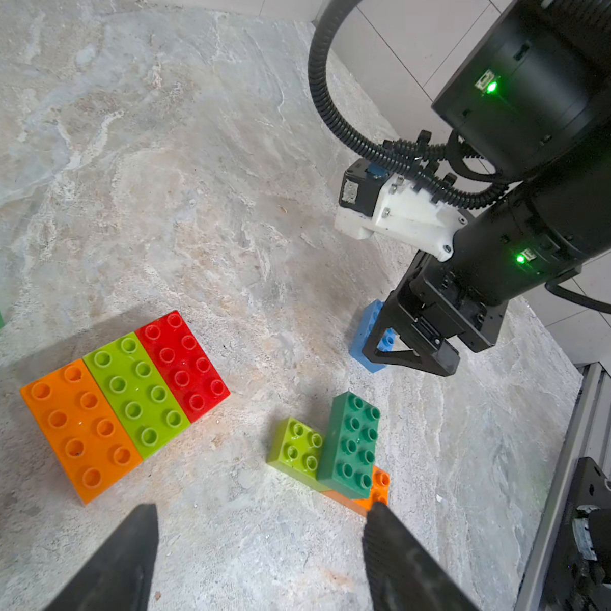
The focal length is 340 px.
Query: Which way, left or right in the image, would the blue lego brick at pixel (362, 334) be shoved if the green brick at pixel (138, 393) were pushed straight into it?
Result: right
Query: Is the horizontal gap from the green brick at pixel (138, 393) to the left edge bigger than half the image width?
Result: no
